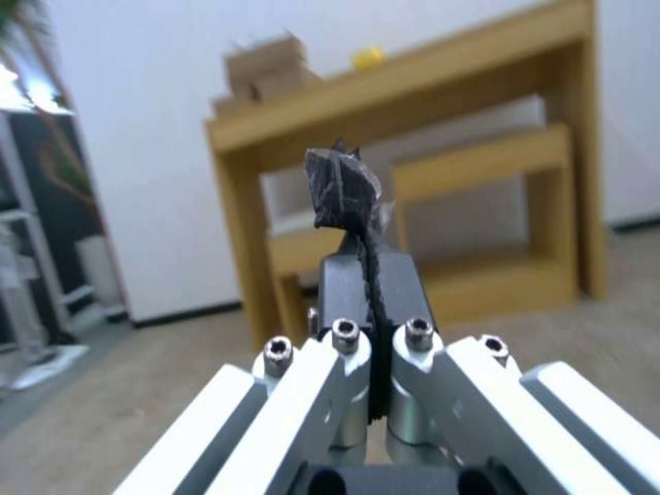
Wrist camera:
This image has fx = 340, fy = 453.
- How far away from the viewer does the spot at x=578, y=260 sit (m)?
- Maybe 1.25 meters.
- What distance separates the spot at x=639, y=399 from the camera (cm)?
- Somewhere near 82 centimeters.
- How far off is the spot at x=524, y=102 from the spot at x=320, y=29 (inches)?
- That's roughly 39 inches.
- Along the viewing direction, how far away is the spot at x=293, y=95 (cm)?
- It's 130 centimeters away.
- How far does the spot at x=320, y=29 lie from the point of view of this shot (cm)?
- About 161 centimeters.
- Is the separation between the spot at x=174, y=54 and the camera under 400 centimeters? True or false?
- True
